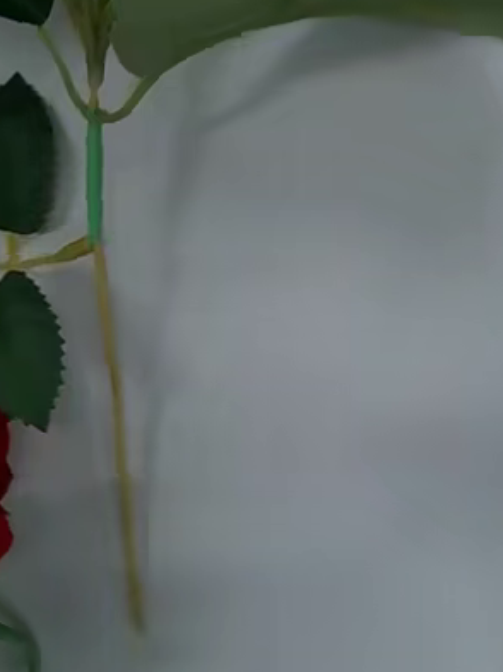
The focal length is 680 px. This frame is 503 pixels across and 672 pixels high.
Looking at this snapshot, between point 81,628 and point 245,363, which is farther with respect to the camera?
point 81,628

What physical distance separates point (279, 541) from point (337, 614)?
2.9cm

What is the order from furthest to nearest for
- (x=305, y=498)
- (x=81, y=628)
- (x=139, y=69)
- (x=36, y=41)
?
(x=81, y=628)
(x=305, y=498)
(x=36, y=41)
(x=139, y=69)

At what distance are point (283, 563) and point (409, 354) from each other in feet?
0.260

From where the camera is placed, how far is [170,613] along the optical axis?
233 millimetres

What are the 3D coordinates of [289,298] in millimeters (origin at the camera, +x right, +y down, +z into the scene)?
(10, -11, 183)

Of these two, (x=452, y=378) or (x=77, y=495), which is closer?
(x=452, y=378)

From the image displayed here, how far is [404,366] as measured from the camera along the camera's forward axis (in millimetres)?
182

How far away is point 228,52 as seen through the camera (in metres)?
0.163

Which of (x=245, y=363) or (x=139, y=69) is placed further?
(x=245, y=363)

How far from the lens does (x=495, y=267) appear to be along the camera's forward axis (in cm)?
16.7

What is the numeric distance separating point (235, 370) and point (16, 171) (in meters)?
0.083

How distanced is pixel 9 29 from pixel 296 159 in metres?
0.088

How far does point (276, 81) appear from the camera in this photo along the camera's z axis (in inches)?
6.40

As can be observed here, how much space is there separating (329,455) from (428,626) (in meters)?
0.059

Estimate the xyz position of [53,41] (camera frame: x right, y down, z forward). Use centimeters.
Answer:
(-5.3, -8.0, 17.1)

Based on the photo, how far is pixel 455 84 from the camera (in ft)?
0.504

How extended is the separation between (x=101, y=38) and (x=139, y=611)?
0.604ft

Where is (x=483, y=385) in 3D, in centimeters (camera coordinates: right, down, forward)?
(5.9, 1.2, 17.8)

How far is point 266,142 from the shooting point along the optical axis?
169 mm

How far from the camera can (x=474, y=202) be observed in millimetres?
162

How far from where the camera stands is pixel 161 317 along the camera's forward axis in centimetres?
19.4

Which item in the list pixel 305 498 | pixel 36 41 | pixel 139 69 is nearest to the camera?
pixel 139 69
